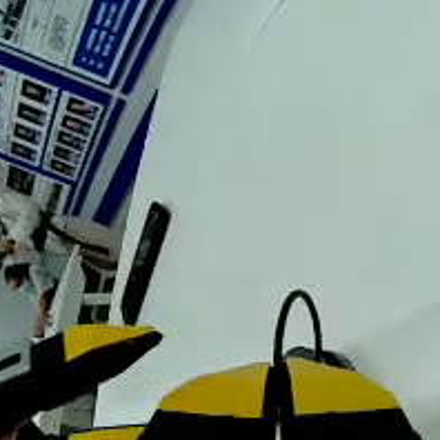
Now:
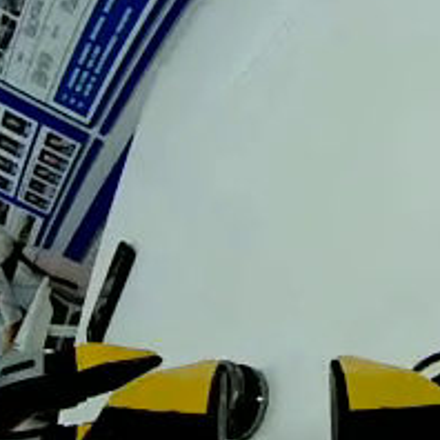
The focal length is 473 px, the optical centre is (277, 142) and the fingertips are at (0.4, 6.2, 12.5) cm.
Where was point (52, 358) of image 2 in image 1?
[38, 350]
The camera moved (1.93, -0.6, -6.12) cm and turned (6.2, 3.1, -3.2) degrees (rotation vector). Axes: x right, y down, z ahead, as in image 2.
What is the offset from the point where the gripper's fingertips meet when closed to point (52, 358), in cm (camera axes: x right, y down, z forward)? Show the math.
Same point in image 1: (38, 350)
Lens distortion: too large to triangulate
Estimated depth ≈ 22.7 cm
Right of the camera ≈ -12.9 cm
Down from the camera ≈ 12.3 cm
Offset = (right, down, depth) − fingertips = (-12.9, 12.3, 22.7) − (0.4, 6.2, 12.5) = (-13.3, 6.1, 10.2) cm
If I closed now, would that point be between the fingertips? no
